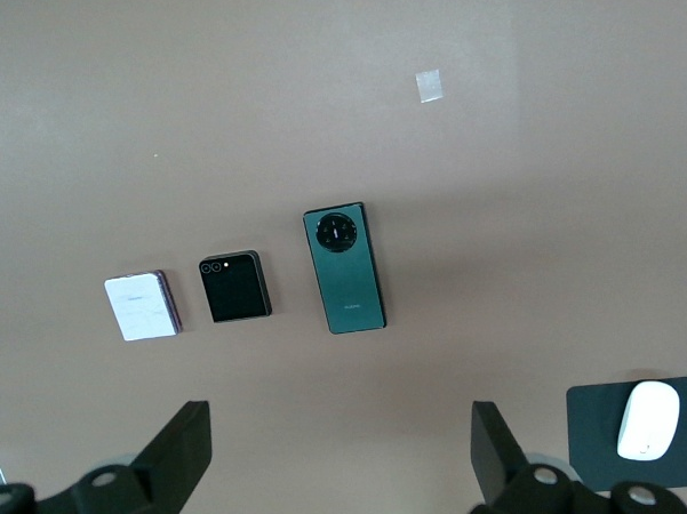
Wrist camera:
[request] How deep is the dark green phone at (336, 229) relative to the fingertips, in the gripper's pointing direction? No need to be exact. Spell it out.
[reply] Fourteen inches.
